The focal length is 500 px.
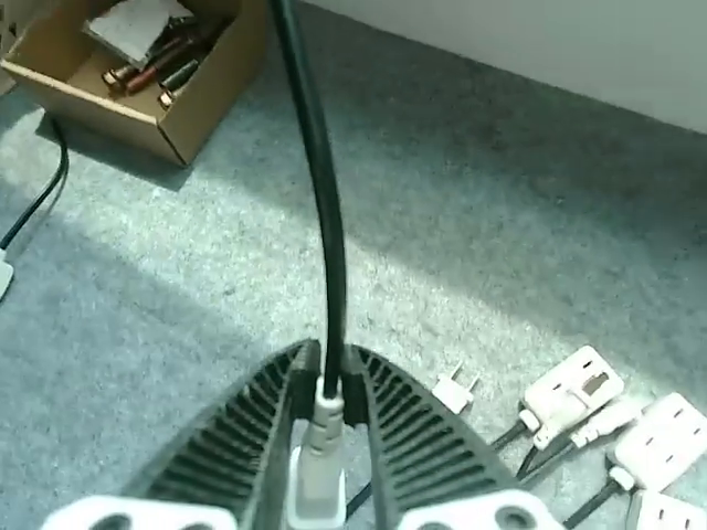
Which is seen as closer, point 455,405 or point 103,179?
point 455,405

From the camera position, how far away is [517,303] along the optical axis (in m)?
0.31

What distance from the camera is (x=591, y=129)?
35.7 centimetres

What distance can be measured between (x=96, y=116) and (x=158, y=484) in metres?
0.36

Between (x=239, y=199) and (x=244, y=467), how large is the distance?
11.70 inches

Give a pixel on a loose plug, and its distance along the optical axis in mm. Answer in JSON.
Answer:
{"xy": [455, 389], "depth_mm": 283}

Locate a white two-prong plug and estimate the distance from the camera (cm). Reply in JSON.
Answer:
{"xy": [315, 465], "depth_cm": 11.7}

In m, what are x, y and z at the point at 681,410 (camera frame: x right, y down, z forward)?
(0.164, 0.075, 0.260)

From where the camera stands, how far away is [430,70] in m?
0.39

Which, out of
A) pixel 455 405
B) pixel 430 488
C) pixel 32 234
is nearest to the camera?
pixel 430 488

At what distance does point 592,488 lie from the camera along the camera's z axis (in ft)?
0.88

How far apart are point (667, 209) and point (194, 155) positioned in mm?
334

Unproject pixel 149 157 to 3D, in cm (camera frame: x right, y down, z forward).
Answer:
(-16.6, -8.4, 38.6)

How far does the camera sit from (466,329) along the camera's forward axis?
308mm

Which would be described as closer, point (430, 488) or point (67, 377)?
point (430, 488)

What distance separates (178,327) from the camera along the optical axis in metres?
0.33

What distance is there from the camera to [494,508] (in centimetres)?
7.5

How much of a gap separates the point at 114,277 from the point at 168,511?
31.3cm

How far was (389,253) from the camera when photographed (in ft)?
1.10
